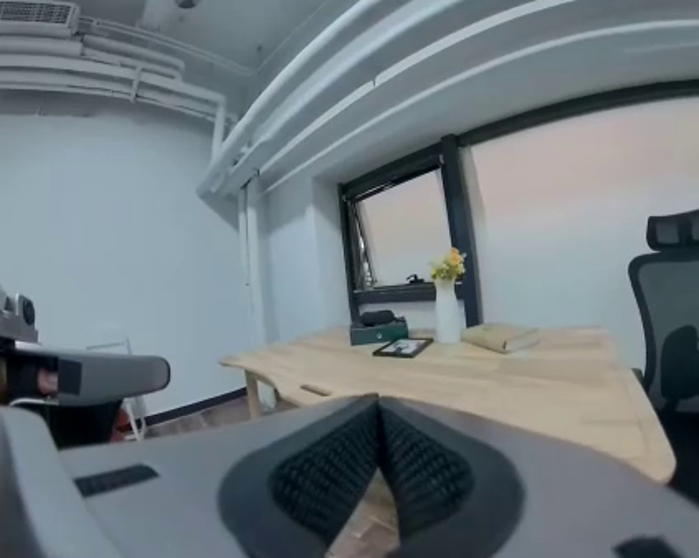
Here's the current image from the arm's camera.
the point at (304, 347) distance from lens: 109.2 cm
the point at (488, 228) distance to camera: 121.8 cm
the point at (618, 334) to the point at (608, 243) straight line: 44.2 cm
the point at (225, 208) camera depth: 233.6 cm
more remote of the point at (293, 329) and the point at (608, 243): the point at (293, 329)
line length the point at (225, 208) to the point at (293, 329): 136.9 cm
